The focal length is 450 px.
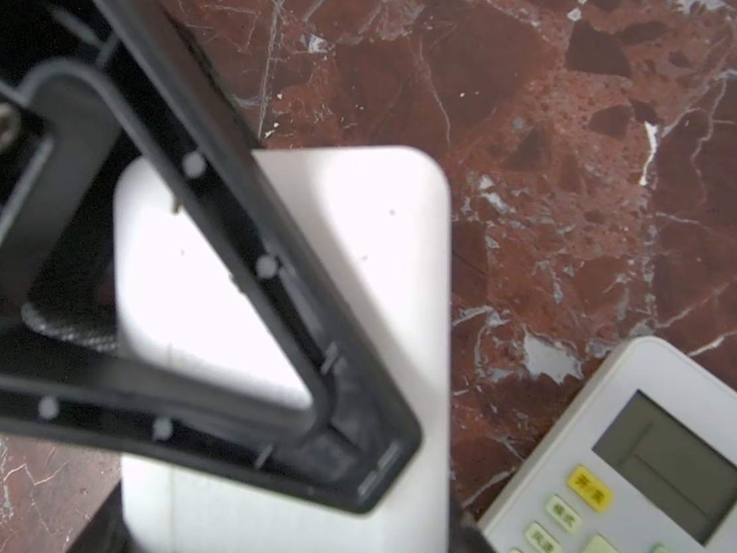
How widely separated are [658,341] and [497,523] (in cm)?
7.9

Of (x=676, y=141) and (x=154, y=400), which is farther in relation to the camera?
(x=676, y=141)

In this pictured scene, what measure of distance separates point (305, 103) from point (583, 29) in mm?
130

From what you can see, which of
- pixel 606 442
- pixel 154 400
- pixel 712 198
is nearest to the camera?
pixel 154 400

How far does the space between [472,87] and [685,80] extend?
8.3cm

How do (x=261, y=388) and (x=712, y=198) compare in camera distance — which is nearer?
(x=261, y=388)

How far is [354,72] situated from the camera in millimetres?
223

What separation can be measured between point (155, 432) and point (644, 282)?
0.631ft

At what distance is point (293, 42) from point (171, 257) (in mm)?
201

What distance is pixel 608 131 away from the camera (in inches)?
8.34

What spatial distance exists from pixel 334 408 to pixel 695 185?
200 millimetres

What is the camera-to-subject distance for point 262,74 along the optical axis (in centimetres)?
22.4

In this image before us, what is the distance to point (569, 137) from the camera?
0.695 ft

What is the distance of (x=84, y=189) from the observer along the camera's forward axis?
0.058 m

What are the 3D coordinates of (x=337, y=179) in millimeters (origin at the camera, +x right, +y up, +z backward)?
(-5, 14, -67)

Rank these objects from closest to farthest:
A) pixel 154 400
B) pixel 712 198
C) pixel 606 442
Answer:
pixel 154 400, pixel 606 442, pixel 712 198

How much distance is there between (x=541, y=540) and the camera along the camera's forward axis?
164mm

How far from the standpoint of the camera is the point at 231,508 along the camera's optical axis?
7.0cm

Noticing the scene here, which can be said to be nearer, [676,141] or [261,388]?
[261,388]

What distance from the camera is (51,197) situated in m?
0.054

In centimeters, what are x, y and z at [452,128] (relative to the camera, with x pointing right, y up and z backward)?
(3.6, 6.4, -21.4)

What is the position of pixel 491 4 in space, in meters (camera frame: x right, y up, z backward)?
(0.058, 0.126, -0.228)

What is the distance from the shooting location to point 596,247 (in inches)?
7.94
